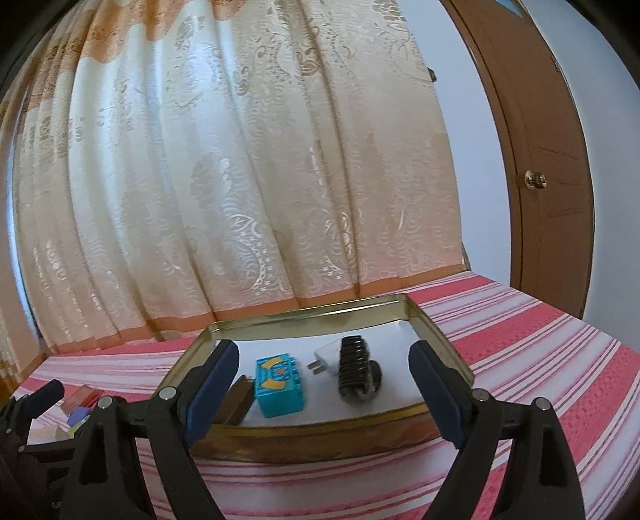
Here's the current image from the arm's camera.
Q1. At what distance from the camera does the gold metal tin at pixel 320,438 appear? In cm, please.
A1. roughly 14.5 cm

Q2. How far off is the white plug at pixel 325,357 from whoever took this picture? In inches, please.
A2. roughly 10.2 in

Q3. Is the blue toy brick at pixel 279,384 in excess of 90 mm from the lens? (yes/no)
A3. yes

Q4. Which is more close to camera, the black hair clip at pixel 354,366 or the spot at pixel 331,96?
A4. the black hair clip at pixel 354,366

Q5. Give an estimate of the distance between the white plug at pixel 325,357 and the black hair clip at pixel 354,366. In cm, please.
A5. roughly 6.2 cm

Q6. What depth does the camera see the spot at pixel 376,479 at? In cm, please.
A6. roughly 13.2 cm

